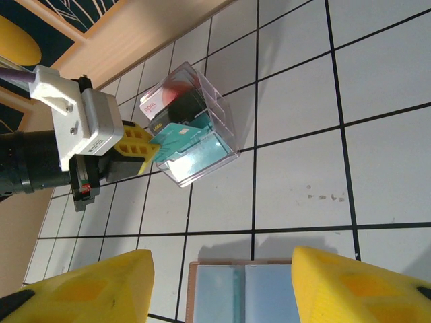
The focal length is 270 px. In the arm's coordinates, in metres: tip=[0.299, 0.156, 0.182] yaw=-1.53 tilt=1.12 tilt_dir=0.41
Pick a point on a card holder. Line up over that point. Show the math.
Card holder: pixel (269, 296)
Going straight down, the gripper lands at: (352, 291)
Error right in the image ≈ -0.070 m
Error up in the image ≈ 0.001 m
Image right, in the arm's axes = (cos(yaw), sin(yaw)) = (cos(-1.53), sin(-1.53)) = (0.041, -0.999)
Image up, in the arm's axes = (-sin(yaw), cos(yaw)) = (0.999, 0.041)
Move = error right × image right + error up × image up = -0.070 × (0.041, -0.999) + 0.001 × (0.999, 0.041) = (-0.002, 0.070) m
Target = tip + move = (0.299, 0.156) + (-0.002, 0.070) = (0.297, 0.226) m
Distance to move = √((-0.002)² + 0.070²) = 0.070 m
Already lined up (within 0.02 m)? 0.070 ≥ 0.02, so no
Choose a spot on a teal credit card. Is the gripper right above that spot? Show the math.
Teal credit card: pixel (178, 133)
Going straight down, the gripper lands at: (352, 291)
Error right in the image ≈ -0.129 m
Error up in the image ≈ 0.172 m
Image right, in the arm's axes = (cos(yaw), sin(yaw)) = (cos(-1.53), sin(-1.53)) = (0.041, -0.999)
Image up, in the arm's axes = (-sin(yaw), cos(yaw)) = (0.999, 0.041)
Move = error right × image right + error up × image up = -0.129 × (0.041, -0.999) + 0.172 × (0.999, 0.041) = (0.167, 0.136) m
Target = tip + move = (0.299, 0.156) + (0.167, 0.136) = (0.466, 0.292) m
Distance to move = √(0.167² + 0.136²) = 0.215 m
Lined up (within 0.02 m)? 0.215 ≥ 0.02, so no
